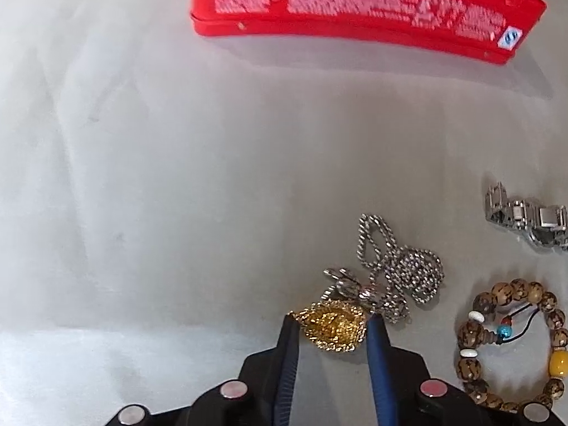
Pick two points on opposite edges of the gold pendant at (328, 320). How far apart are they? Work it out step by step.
True size ≈ 2.0 cm
Edge pixels: (326, 350), (331, 299)
Size in the image = √((331 − 326)² + (350 − 299)²) = 51 px
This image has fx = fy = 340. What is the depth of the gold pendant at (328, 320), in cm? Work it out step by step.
Depth = focal length × true size ÷ size in the image = 340 × 2.0 ÷ 51 = 13.3 cm
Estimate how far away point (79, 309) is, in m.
0.114
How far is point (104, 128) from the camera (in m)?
0.144
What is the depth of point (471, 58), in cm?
22.4
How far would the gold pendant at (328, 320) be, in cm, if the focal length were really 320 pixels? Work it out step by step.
Depth = focal length × true size ÷ size in the image = 320 × 2.0 ÷ 51 = 12.5 cm
